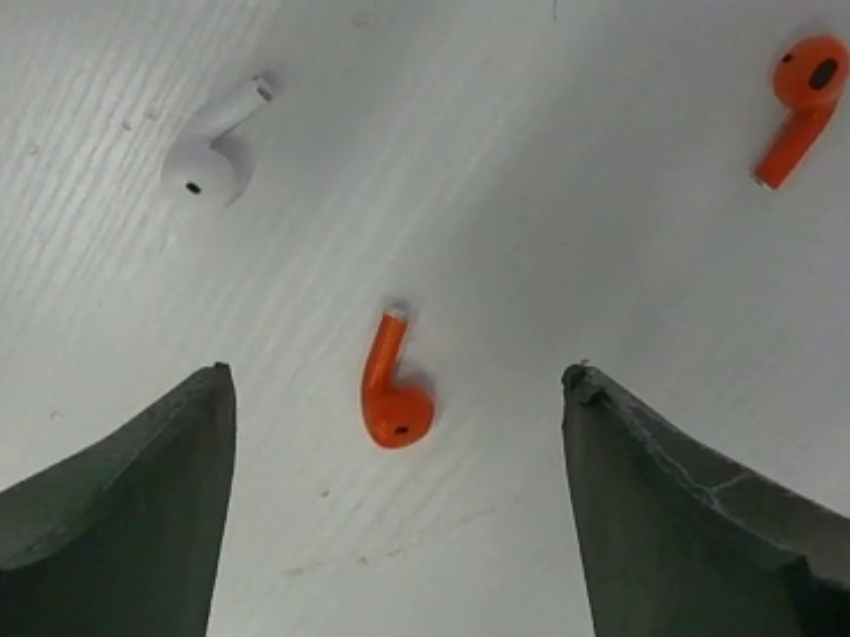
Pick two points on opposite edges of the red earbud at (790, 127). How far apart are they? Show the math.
Physical span ≈ 3.2 cm
Edge pixels: (767, 187), (826, 35)
Span in pixels = sqrt((826 - 767)^2 + (187 - 35)^2) = 163 px
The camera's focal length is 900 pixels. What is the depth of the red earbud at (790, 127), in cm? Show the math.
Distance from the camera = focal length * physical span / span in pixels = 900 * 3.2 / 163 = 17.7 cm
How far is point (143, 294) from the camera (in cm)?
21.2
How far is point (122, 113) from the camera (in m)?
0.200
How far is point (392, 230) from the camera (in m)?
0.203
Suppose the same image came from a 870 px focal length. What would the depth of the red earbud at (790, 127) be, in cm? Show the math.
Distance from the camera = focal length * physical span / span in pixels = 870 * 3.2 / 163 = 17.1 cm
